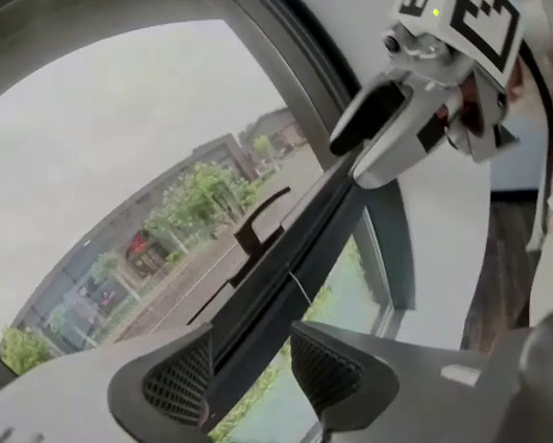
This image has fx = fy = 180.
Give the depth of the bar located at 270,274 relative to the camera. (in m) Digits only.
0.212
Let me know the depth of point 401,208. (in m) Digits only.
0.513
Tell me how far it is between point 216,402 and the bar located at 270,274. (in m) Digits only.
0.168
closest to cam between point 216,402 and point 325,76?
point 216,402
Work out whether point 344,85 or point 281,285 is the more distant one.
point 344,85
